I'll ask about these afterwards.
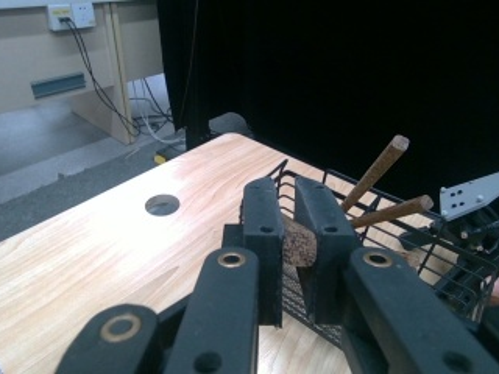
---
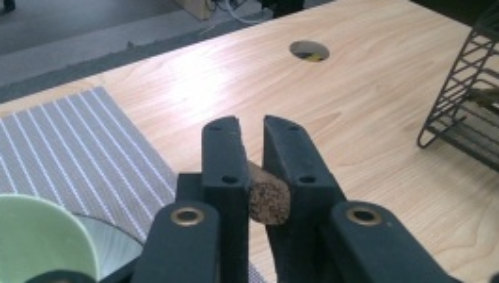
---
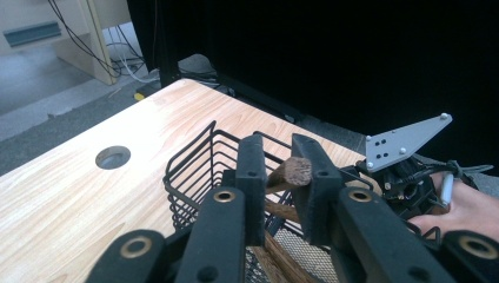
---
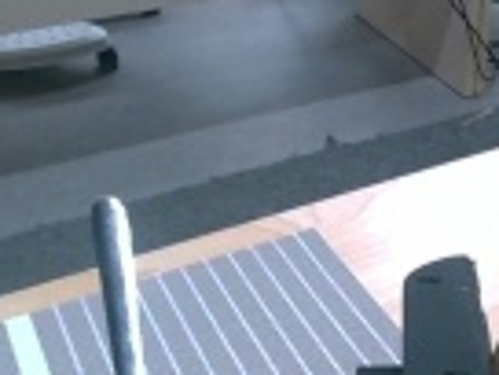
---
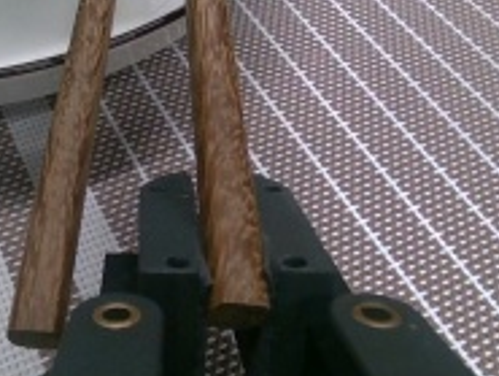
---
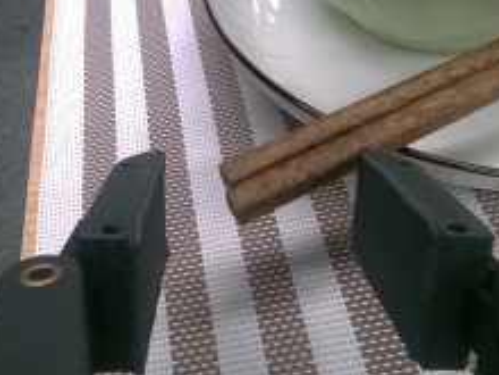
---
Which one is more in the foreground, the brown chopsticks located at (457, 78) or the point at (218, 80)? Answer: The brown chopsticks located at (457, 78).
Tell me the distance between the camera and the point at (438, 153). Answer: Approximately 15 cm.
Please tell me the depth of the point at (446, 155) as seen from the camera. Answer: Approximately 14 cm.
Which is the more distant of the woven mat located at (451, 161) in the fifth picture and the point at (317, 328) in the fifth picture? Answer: The woven mat located at (451, 161) in the fifth picture.
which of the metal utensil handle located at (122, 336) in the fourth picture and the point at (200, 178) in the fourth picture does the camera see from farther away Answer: The point at (200, 178) in the fourth picture.
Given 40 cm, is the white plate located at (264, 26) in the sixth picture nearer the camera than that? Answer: Yes.
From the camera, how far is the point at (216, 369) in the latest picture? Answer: Approximately 12 cm.
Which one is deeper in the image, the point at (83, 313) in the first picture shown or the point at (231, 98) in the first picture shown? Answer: The point at (231, 98) in the first picture shown.
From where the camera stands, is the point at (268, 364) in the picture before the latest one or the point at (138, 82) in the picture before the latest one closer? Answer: The point at (268, 364) in the picture before the latest one.
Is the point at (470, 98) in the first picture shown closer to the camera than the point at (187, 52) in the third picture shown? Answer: Yes.
